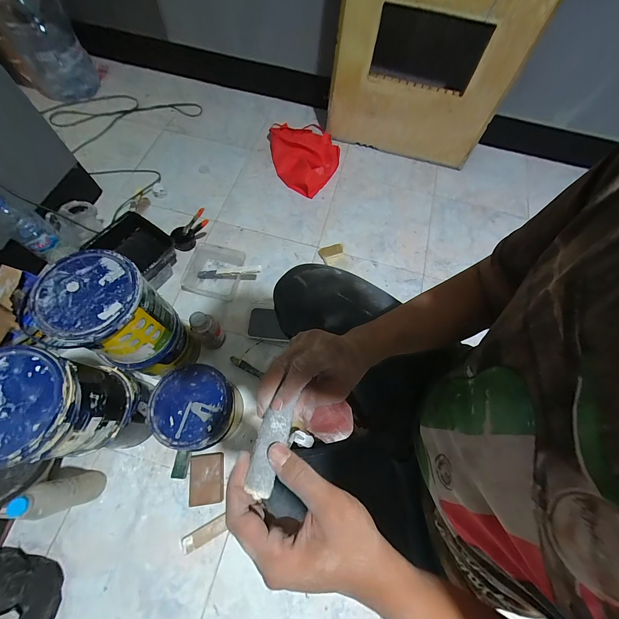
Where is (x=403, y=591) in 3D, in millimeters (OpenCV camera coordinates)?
(72, 216, 220)

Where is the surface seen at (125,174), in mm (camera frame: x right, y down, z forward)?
(-717, -528, 1117)

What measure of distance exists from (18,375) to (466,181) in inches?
60.33

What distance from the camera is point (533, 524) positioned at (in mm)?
207

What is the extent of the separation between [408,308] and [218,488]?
2.160ft

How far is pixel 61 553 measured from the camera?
682mm

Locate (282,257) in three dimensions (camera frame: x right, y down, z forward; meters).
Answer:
(-0.097, -0.184, 1.015)

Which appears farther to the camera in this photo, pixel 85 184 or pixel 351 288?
pixel 85 184

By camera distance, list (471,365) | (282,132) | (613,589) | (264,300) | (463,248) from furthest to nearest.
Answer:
(282,132) > (463,248) > (264,300) > (471,365) > (613,589)

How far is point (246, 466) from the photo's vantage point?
24.6 cm

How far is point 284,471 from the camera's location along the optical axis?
23.4 cm

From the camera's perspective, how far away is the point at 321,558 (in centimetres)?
21.2

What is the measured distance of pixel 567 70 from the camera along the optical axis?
1.002 metres

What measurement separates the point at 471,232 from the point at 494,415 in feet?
3.305

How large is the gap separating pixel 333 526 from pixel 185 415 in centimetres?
50.5

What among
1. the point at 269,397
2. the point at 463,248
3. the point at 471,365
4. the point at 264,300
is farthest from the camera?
the point at 463,248

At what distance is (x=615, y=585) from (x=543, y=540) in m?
0.043

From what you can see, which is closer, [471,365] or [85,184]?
[471,365]

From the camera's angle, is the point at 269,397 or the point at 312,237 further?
the point at 312,237

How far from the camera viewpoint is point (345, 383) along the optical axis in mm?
310

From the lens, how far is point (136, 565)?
26.64 inches

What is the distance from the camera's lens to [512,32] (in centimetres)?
88.3

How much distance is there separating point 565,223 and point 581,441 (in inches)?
7.80
